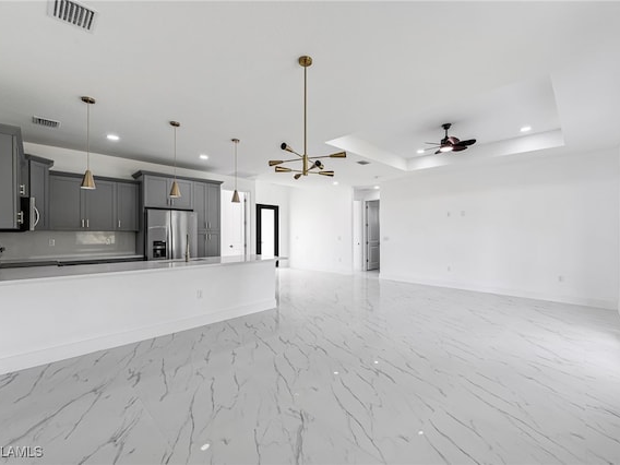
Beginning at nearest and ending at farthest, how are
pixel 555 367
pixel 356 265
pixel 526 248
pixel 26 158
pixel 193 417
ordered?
pixel 193 417, pixel 555 367, pixel 26 158, pixel 526 248, pixel 356 265

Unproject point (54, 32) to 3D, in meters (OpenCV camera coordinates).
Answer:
(-1.87, -1.47, 2.23)

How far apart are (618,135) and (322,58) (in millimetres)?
4575

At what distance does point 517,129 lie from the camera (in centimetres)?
471

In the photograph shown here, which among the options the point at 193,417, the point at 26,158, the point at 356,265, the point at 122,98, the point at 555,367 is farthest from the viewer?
the point at 356,265

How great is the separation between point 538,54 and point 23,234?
279 inches

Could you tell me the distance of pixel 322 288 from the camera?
22.3 feet

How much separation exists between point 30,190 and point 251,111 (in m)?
3.67

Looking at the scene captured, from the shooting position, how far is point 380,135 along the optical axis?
16.9 ft

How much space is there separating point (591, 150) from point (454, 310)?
3545mm

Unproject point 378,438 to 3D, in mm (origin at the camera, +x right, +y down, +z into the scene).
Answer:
(427, 1282, 1854)

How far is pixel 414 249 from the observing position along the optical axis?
7.50 m

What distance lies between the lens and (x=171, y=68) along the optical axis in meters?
2.71

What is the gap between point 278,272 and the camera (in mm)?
9698

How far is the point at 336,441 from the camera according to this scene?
72.0 inches

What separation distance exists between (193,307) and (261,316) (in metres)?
0.99

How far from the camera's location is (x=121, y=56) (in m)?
2.52

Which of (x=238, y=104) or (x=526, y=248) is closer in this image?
(x=238, y=104)

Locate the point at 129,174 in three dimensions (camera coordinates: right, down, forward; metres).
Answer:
(-3.56, -1.16, 5.99)

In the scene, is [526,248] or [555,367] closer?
[555,367]

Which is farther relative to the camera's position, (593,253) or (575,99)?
(593,253)

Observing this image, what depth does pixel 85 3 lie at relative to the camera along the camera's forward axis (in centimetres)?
195

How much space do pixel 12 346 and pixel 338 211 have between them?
25.9ft
